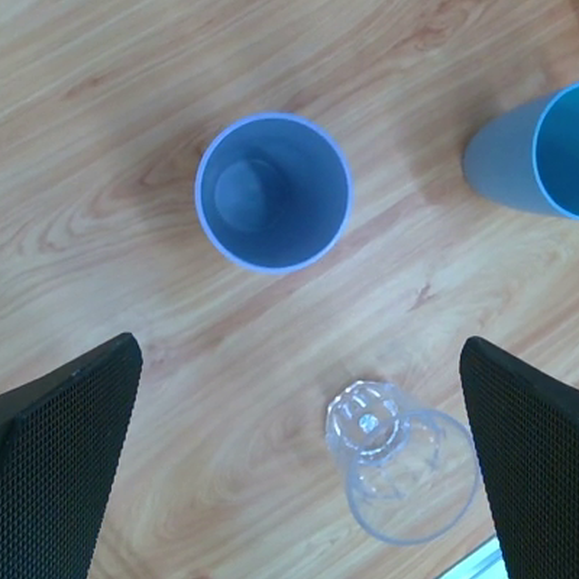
Prompt: Whether the blue cup at pixel (272, 190) is to the gripper's right. Answer in JSON.
Response: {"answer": false}

Prompt: How far does the hand need to go straight ahead to be even with the blue cup at pixel (272, 190)? Answer in cm. Answer in JSON.
Response: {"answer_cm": 20.4}

